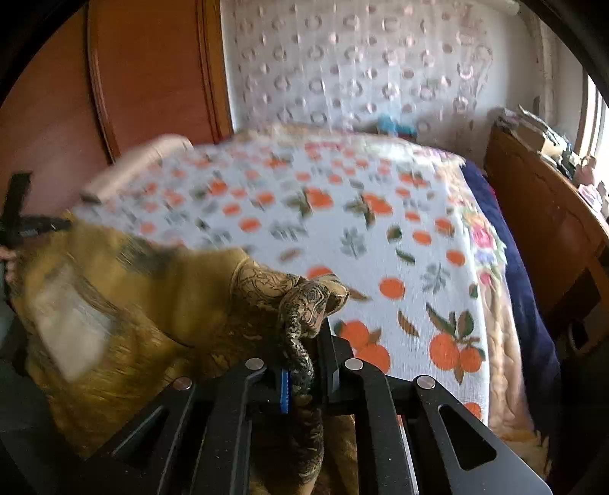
[INFO] distance to pixel (226,238) minus distance to pixel (318,364): 0.110 m
[INFO] distance to pixel (292,95) minus distance to pixel (320,163): 1.395 m
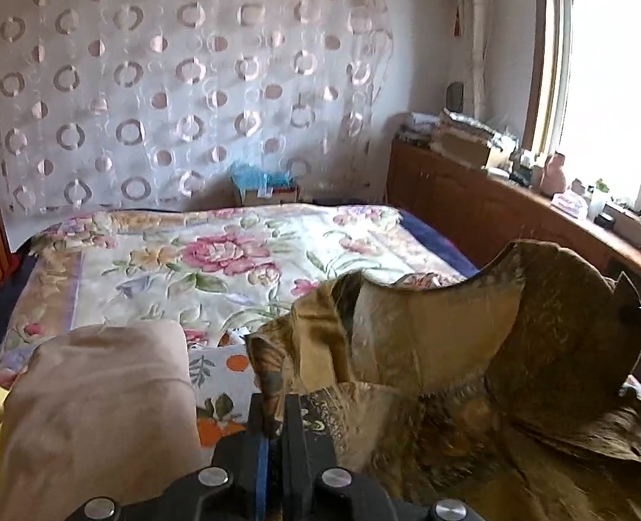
[INFO] distance to pixel (401,139) minus distance to pixel (127,218): 1.061 m
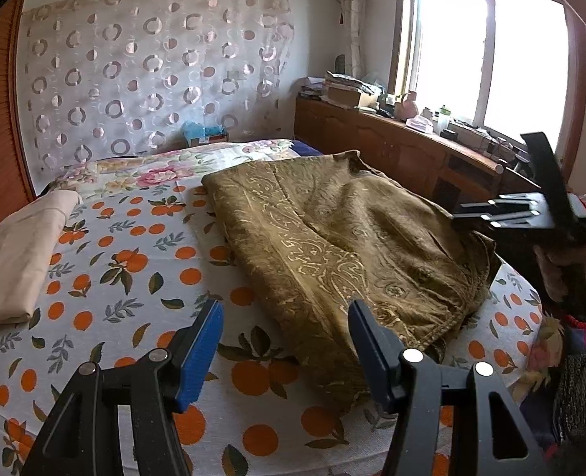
[INFO] distance to pixel (143,170) minus distance to pixel (487,229): 0.809 m
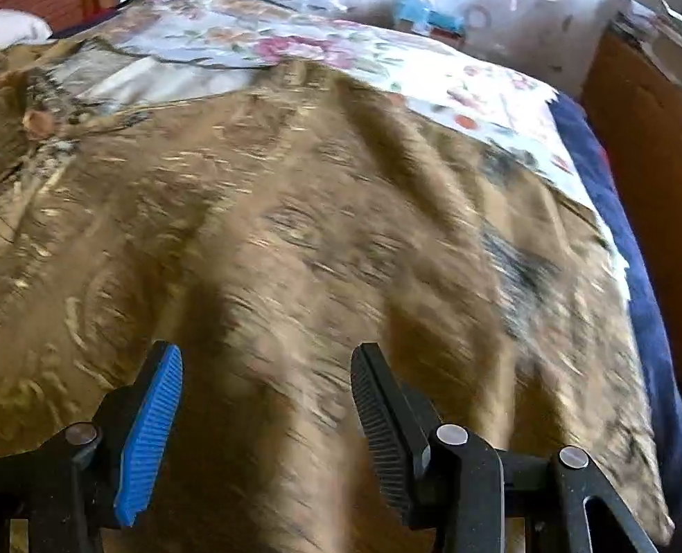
[INFO] distance to pixel (114,192) minus distance to pixel (283,417): 0.060 m
